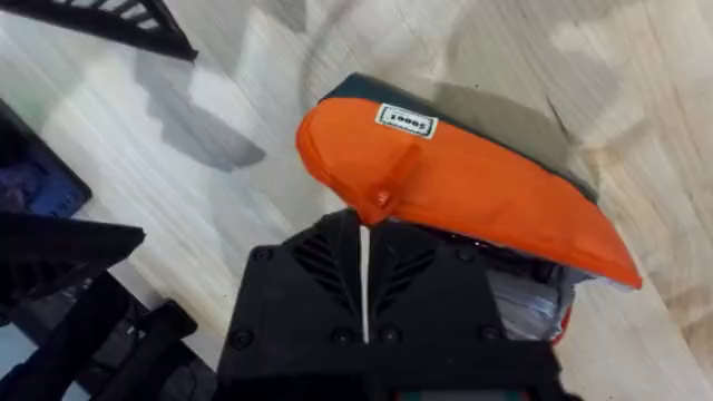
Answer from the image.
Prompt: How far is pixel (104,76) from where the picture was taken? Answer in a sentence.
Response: It's 0.332 meters away.

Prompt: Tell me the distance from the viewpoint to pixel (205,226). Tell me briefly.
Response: Somewhere near 0.383 meters.

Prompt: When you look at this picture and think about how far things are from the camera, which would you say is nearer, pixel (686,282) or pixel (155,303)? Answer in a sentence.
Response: It looks like pixel (686,282) is nearer.

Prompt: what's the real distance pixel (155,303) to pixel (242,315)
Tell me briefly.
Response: roughly 0.388 meters

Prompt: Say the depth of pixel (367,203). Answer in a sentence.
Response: It's roughly 0.217 meters from the lens.

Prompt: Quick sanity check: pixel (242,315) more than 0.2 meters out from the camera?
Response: no

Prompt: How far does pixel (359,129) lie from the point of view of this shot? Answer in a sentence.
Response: It's roughly 0.247 meters from the lens.

